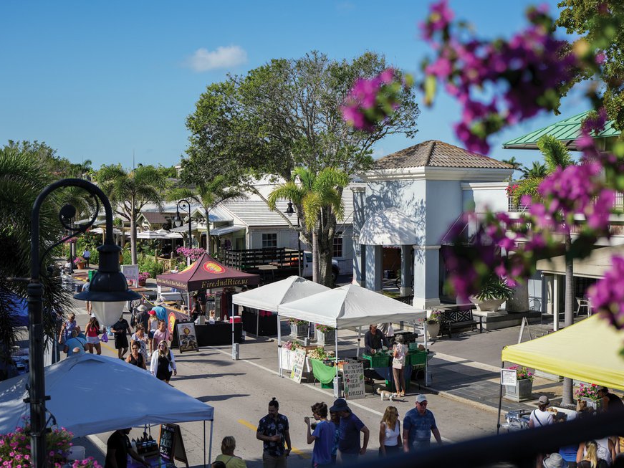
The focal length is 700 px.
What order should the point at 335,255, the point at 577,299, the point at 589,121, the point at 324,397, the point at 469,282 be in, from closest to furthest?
1. the point at 469,282
2. the point at 589,121
3. the point at 324,397
4. the point at 577,299
5. the point at 335,255

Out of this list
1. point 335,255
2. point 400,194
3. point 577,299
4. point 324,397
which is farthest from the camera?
point 335,255

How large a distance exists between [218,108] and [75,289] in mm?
12236

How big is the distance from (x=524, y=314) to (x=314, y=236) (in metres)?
9.27

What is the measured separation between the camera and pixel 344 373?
57.4ft

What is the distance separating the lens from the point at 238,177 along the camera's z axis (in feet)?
116

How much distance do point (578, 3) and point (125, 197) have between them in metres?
36.3

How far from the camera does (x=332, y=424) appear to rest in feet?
35.1

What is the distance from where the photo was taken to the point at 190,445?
45.5 feet

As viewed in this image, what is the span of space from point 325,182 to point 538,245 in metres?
27.0

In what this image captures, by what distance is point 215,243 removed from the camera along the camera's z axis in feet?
153

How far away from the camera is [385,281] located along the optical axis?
41537 millimetres

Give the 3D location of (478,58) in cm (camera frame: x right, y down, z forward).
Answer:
(61, -64, 253)

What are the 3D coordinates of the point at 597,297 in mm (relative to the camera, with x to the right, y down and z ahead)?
(1050, 232, 2552)

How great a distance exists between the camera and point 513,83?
251cm

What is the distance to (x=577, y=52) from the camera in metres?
2.75

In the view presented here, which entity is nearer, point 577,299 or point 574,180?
point 574,180

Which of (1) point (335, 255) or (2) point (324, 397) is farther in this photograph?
(1) point (335, 255)

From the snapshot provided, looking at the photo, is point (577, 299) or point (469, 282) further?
point (577, 299)

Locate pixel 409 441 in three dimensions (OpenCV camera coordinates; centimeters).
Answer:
(151, 321, 1078)

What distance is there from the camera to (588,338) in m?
12.1

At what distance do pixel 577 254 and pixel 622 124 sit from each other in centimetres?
1490

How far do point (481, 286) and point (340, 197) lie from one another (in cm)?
2802
